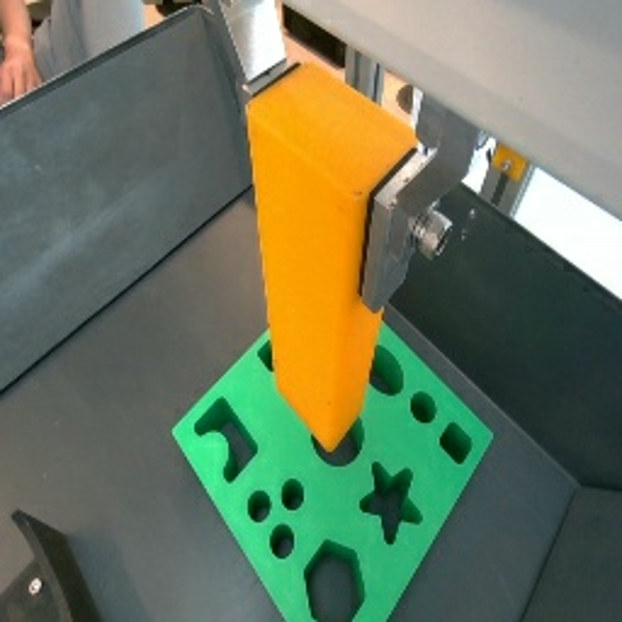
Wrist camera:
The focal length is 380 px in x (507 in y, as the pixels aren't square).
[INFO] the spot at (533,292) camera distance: 15 inches
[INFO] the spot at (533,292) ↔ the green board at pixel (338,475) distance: 9 inches
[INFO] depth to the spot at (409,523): 13 inches
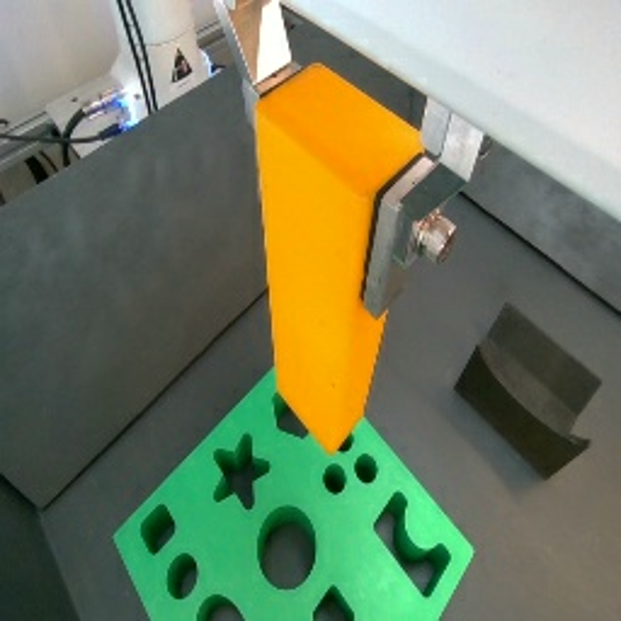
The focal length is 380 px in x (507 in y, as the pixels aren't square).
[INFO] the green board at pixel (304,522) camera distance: 14 inches
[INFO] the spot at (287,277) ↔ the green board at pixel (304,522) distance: 10 inches
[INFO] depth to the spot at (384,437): 17 inches
